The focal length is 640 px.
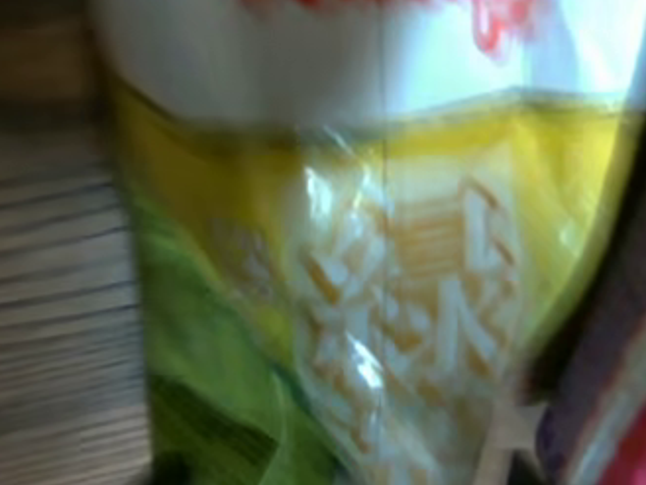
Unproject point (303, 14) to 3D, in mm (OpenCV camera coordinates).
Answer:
(-1, -16, 47)

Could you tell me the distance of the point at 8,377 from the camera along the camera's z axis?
0.126 m

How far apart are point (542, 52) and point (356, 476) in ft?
0.152

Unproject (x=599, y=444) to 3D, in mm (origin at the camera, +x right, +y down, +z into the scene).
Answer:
(49, 36, 110)

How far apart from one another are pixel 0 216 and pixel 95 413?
0.053 m

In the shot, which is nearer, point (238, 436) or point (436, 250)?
point (436, 250)

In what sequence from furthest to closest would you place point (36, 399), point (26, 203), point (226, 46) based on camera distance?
1. point (36, 399)
2. point (26, 203)
3. point (226, 46)

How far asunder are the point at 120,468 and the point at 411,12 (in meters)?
0.136

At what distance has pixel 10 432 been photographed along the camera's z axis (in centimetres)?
13.6

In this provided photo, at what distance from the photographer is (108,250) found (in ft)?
0.366

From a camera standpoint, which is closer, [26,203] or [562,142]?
[562,142]

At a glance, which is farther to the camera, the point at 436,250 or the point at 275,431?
the point at 275,431

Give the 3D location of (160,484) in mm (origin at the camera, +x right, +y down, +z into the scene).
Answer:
(-21, 31, 80)

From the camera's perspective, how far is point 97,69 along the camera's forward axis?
0.302 ft

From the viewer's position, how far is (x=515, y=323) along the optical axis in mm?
60

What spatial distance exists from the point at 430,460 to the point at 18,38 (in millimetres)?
76

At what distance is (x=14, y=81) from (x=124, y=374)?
64 millimetres

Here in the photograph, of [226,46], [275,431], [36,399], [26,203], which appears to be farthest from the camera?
[36,399]

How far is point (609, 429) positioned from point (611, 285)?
0.083 feet

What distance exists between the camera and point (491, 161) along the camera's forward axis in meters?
0.056

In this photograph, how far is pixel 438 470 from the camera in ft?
0.219

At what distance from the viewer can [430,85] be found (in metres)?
0.050

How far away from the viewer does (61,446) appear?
0.466 ft
